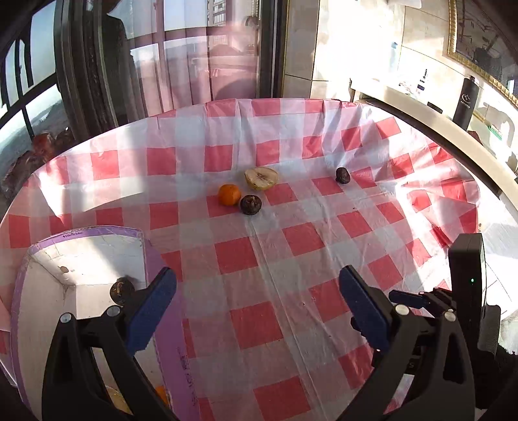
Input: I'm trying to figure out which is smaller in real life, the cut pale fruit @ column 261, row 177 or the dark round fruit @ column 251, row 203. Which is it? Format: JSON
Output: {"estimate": "dark round fruit"}
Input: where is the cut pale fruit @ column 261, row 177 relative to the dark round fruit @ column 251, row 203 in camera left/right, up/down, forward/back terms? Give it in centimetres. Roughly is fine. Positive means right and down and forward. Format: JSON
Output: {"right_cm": 2, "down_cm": -5, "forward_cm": 4}
